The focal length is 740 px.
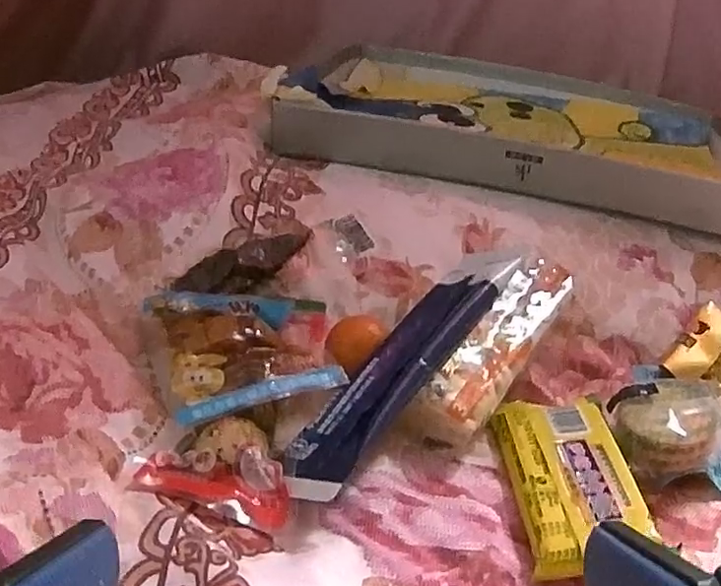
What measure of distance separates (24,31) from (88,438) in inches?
20.60

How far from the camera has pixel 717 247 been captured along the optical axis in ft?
1.424

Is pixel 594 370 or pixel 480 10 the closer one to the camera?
pixel 594 370

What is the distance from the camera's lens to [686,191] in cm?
42.3

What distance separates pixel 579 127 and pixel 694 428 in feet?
1.218

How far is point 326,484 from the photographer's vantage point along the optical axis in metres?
0.258

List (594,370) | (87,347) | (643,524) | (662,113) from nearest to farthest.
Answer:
1. (643,524)
2. (87,347)
3. (594,370)
4. (662,113)

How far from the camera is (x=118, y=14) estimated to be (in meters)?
0.648

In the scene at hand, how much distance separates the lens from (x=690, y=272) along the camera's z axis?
1.356ft

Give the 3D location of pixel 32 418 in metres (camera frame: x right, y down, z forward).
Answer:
(-0.133, 0.049, 0.272)

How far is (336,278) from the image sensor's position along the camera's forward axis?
0.378 meters

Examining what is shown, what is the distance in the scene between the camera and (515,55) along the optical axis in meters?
0.750

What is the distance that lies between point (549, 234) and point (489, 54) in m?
0.404

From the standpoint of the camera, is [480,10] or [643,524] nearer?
[643,524]

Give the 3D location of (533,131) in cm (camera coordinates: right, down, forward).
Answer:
(14.2, -13.4, 58.0)

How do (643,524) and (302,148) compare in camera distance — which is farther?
(302,148)

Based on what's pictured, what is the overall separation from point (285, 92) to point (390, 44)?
0.319m

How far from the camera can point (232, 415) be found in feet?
0.936

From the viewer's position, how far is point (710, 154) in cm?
59.0

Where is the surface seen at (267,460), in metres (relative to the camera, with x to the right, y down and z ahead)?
(-0.036, 0.064, 0.275)

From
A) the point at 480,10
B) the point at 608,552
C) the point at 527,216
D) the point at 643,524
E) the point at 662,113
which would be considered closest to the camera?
the point at 608,552

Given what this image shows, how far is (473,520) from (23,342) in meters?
0.212

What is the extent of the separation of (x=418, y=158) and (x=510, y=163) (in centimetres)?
5.8
